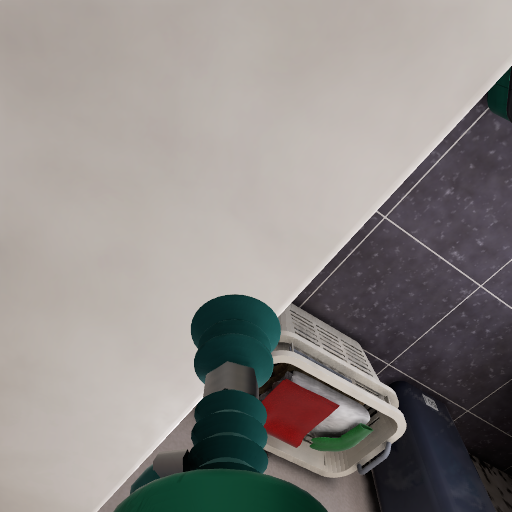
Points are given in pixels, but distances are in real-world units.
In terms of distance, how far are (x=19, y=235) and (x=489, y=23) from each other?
0.43 m

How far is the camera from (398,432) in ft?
4.54

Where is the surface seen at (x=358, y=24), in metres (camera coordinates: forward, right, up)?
(0.326, 0.075, 0.170)

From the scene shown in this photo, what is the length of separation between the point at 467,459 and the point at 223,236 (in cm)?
160.8

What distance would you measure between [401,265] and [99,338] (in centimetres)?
121.4

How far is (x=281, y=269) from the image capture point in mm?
434

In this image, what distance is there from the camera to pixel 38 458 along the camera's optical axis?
0.58m

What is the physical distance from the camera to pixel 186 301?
1.489ft

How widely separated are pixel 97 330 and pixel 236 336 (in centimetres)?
40.6

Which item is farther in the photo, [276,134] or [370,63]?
[276,134]

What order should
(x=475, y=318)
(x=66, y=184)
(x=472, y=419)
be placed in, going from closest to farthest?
(x=66, y=184), (x=475, y=318), (x=472, y=419)

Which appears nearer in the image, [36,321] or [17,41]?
[17,41]

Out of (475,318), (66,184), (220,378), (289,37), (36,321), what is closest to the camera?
(220,378)

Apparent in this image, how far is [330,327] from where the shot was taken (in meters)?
1.61

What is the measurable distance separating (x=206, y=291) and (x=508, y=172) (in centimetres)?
123.0

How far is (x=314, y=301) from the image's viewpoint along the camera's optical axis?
157.2cm

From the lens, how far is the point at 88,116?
359 millimetres

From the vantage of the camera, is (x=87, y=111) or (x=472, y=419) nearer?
(x=87, y=111)

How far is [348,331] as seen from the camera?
164.2cm

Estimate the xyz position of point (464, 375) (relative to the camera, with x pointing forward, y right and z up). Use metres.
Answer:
(1.757, 0.826, -0.474)

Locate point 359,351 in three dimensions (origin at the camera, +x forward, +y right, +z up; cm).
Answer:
(159.6, 37.3, -34.4)

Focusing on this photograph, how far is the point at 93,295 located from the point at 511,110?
1.07 meters

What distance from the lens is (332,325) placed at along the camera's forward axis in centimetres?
162.8
